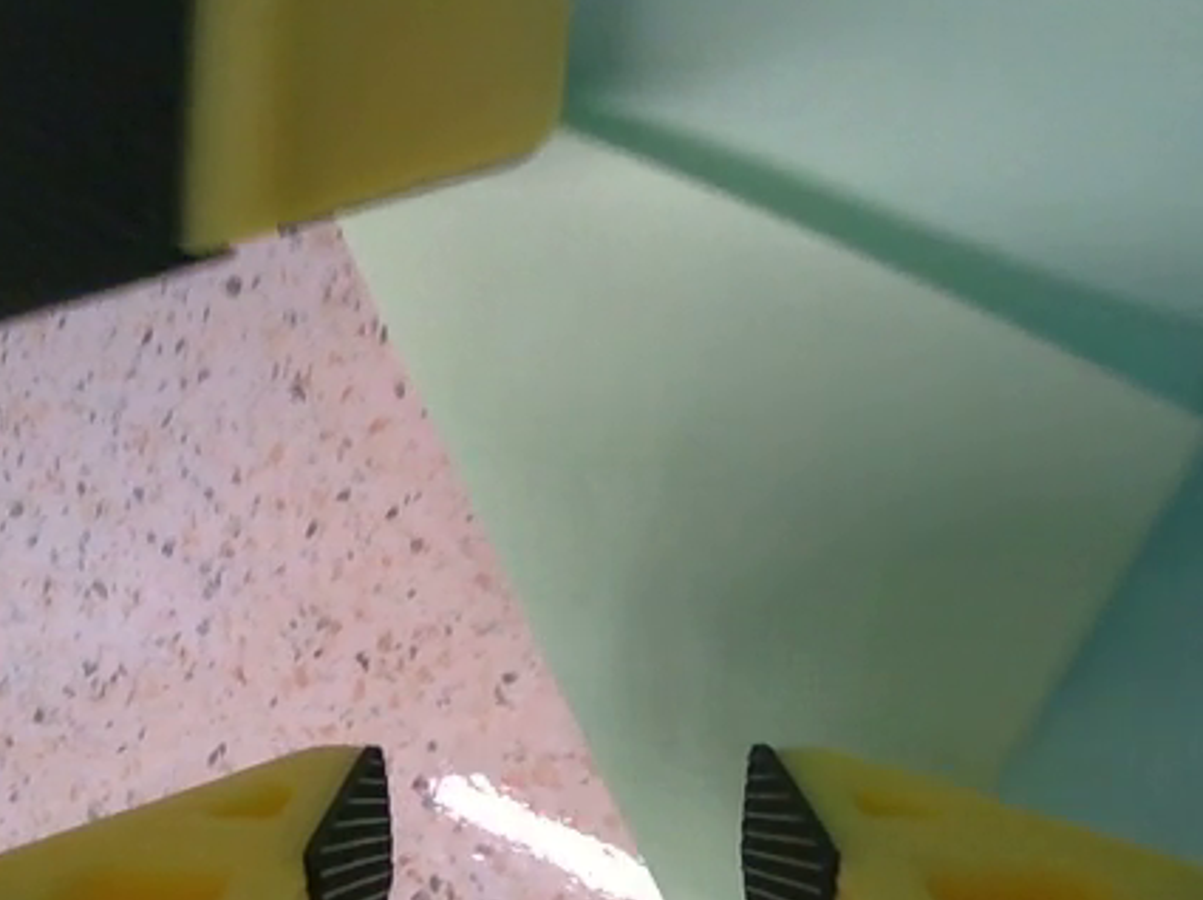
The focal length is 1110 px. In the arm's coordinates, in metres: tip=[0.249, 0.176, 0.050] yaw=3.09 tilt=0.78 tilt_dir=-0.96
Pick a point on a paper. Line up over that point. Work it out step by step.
Paper: at (793, 499)
Going straight down, the gripper lands at: (745, 731)
Offset right in the image ≈ 0.009 m
Offset up in the image ≈ 0.025 m
Image right, in the arm's axes = (cos(yaw), sin(yaw)) = (cos(3.09), sin(3.09)) = (-0.999, 0.052)
Image up, in the arm's axes = (-sin(yaw), cos(yaw)) = (-0.052, -0.999)
Move = offset right × image right + offset up × image up = 0.009 × (-0.999, 0.052) + 0.025 × (-0.052, -0.999) = (-0.010, -0.025) m
Target = tip + move = (0.249, 0.176) + (-0.010, -0.025) = (0.239, 0.151) m
Distance to move = √((-0.010)² + (-0.025)²) = 0.027 m
Lined up already (within 0.02 m)? 0.027 ≥ 0.02, so no
